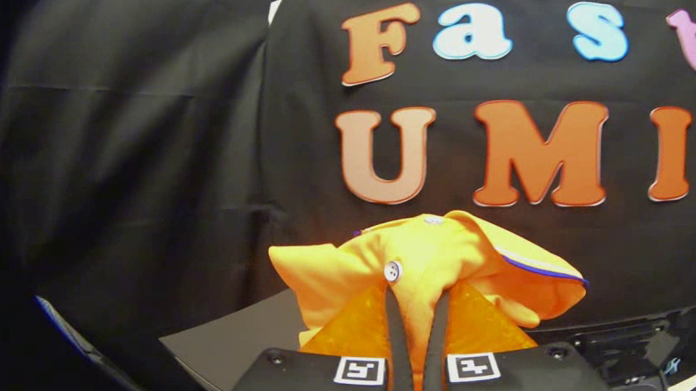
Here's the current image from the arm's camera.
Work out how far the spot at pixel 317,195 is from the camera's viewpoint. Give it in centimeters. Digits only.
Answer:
96.9
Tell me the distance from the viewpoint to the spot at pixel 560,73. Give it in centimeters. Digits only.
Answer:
56.1
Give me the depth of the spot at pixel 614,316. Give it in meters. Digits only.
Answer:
0.519
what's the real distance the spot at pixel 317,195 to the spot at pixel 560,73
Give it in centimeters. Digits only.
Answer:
87.5
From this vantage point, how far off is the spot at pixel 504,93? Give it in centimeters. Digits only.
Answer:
65.0
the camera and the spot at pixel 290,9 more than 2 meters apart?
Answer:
no
